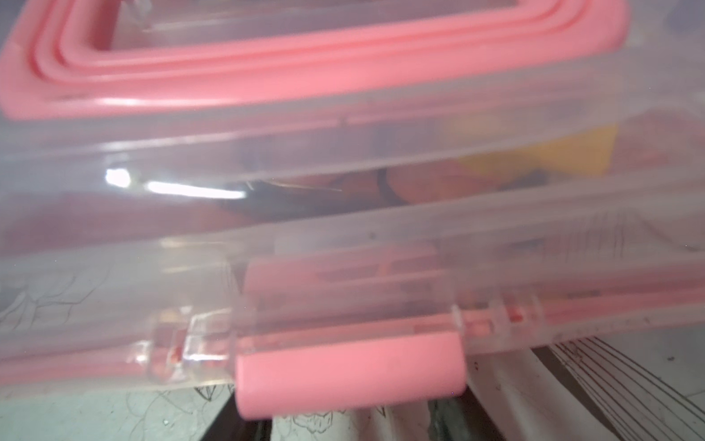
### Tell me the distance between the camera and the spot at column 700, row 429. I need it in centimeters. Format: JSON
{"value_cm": 12.6}

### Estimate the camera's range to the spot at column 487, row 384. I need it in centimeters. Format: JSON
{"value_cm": 13.6}

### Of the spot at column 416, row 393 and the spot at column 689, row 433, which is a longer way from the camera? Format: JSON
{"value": "spot at column 689, row 433"}

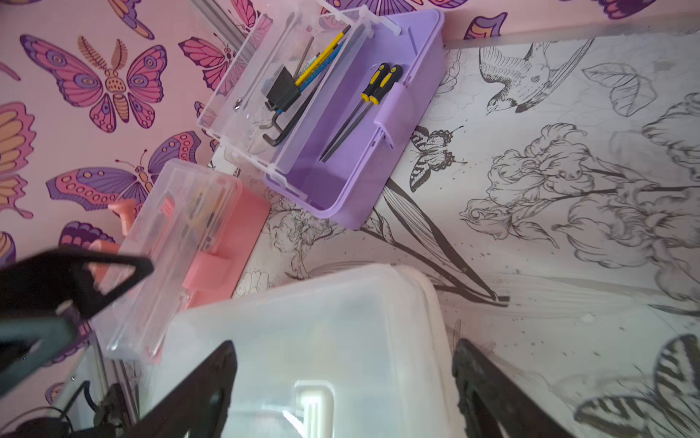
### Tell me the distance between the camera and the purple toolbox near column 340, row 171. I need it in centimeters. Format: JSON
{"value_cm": 38.4}

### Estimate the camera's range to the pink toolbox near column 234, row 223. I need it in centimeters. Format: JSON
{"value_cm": 37.6}

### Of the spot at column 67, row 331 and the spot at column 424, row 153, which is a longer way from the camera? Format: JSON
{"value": "spot at column 424, row 153"}

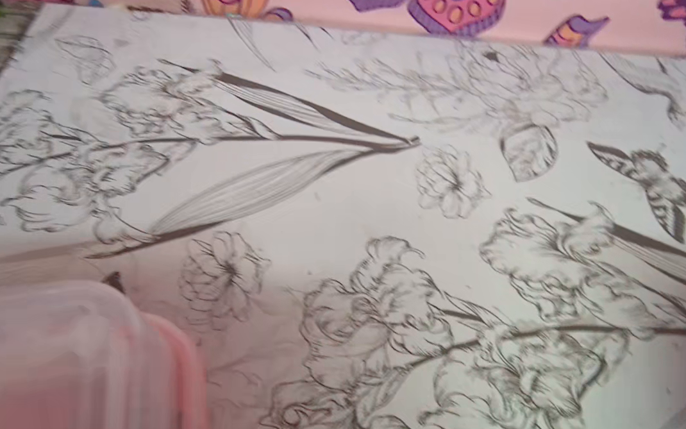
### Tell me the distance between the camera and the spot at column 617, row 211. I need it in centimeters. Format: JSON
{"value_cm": 32.4}

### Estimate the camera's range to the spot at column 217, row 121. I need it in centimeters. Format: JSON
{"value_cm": 34.2}

